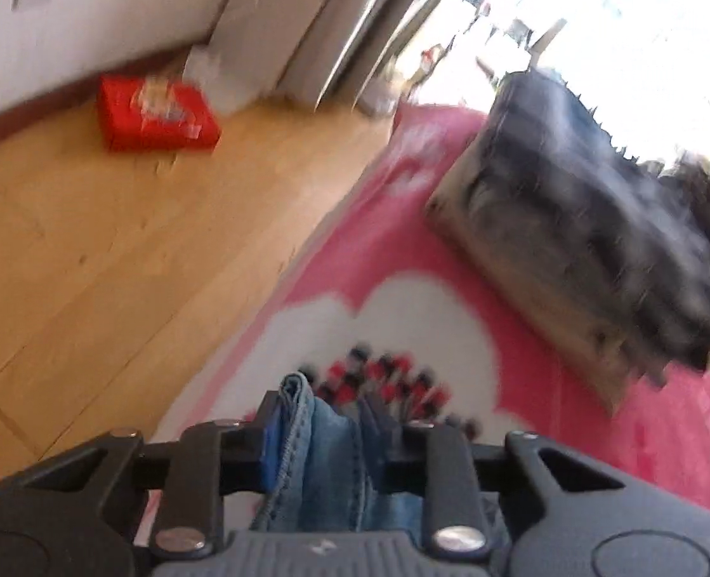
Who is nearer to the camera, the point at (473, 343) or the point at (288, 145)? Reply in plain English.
In the comparison between the point at (473, 343) and the point at (288, 145), the closer to the camera is the point at (473, 343).
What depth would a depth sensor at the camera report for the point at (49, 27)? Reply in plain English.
The point at (49, 27) is at a depth of 24.2 inches.
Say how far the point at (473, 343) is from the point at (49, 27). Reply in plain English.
The point at (473, 343) and the point at (49, 27) sit about 33.3 inches from each other.
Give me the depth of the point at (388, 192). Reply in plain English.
From the lens, the point at (388, 192) is about 13.9 inches away.
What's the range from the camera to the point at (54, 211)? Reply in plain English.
The camera sees the point at (54, 211) at a depth of 26.6 inches.
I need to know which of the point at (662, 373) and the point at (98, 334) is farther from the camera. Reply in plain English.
Measured from the camera, the farther of the point at (662, 373) and the point at (98, 334) is the point at (98, 334).
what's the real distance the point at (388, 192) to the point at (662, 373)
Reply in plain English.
The actual distance between the point at (388, 192) and the point at (662, 373) is close to 10.5 inches.
